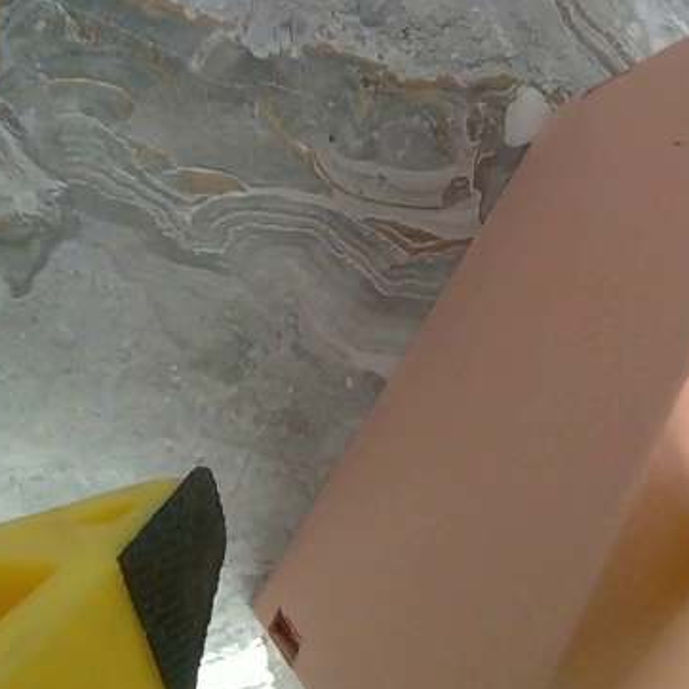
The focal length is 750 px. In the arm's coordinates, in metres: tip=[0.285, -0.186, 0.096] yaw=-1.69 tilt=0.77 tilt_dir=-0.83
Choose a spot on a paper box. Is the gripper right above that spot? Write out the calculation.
Paper box: pixel (684, 301)
Where the gripper would land: (250, 435)
Offset right in the picture ≈ 0.033 m
Offset up in the picture ≈ 0.028 m
Picture right, in the arm's axes = (cos(yaw), sin(yaw)) = (cos(-1.69), sin(-1.69)) = (-0.119, -0.993)
Picture up, in the arm's axes = (-sin(yaw), cos(yaw)) = (0.993, -0.119)
Move = offset right × picture right + offset up × picture up = 0.033 × (-0.119, -0.993) + 0.028 × (0.993, -0.119) = (0.024, -0.036) m
New position = tip + move = (0.285, -0.186) + (0.024, -0.036) = (0.309, -0.222) m
Length of the move = √(0.024² + (-0.036)²) = 0.043 m
Lined up (within 0.02 m)? 0.043 ≥ 0.02, so no
